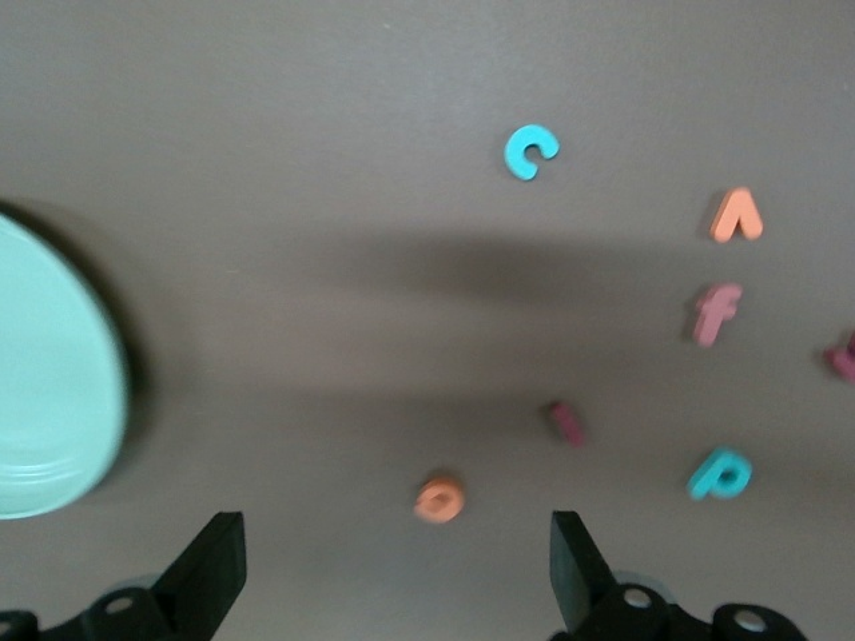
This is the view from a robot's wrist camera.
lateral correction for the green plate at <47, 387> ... left
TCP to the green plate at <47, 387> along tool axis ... 14.2 cm
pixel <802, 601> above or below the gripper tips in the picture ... below
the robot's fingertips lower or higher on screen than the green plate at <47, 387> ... lower
